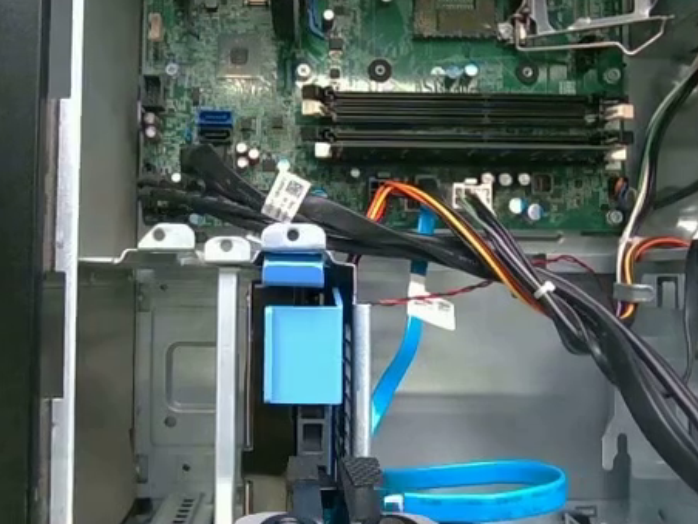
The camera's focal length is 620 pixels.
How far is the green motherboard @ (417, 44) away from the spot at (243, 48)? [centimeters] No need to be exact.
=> 9
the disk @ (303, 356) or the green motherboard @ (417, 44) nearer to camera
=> disk
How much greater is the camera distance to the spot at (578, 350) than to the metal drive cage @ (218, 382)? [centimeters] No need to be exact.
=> 10
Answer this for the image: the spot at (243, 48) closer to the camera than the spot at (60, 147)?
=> no
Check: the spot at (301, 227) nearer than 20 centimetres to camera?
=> yes
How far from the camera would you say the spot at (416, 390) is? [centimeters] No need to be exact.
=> 33
